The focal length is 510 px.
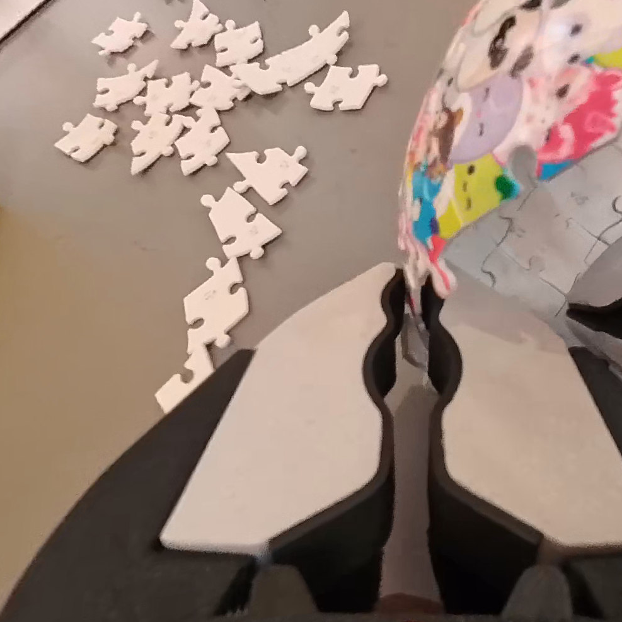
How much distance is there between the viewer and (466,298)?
105 millimetres

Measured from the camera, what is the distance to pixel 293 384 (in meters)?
0.090

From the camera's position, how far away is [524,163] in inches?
2.81

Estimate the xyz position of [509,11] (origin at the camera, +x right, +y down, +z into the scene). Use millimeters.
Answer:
(33, -49, 77)

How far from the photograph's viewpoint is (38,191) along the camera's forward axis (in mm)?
303

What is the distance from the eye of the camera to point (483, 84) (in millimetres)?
78

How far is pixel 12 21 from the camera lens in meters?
0.404

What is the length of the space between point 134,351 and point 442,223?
17.0cm

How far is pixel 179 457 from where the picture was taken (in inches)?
3.15

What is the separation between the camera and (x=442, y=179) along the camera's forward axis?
86mm

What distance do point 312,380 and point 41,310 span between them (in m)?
0.207

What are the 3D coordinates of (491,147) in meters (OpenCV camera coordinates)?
(0.029, -0.026, 0.076)

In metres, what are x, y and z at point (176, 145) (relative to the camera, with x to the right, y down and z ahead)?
(-0.063, -0.083, 0.273)

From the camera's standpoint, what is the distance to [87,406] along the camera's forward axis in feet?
0.733
